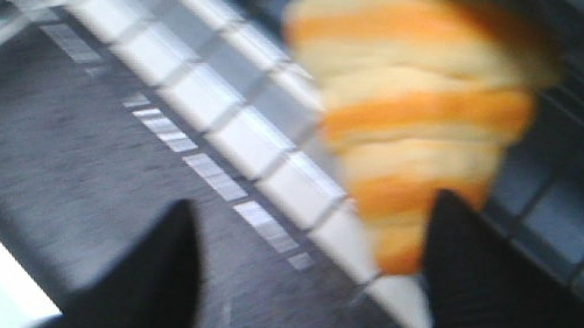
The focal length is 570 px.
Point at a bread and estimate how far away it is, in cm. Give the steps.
Pixel: (412, 28)
Edge pixels: (320, 88), (523, 0)
Apparent span = sqrt((523 - 320)^2 + (88 - 0)^2) = 221 px
Actual span: about 6.8 cm
Depth = focal length * actual span / apparent span = 570 * 6.8 / 221 = 17.5 cm
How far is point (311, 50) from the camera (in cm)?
18.5
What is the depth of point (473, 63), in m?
0.165
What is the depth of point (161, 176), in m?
0.255
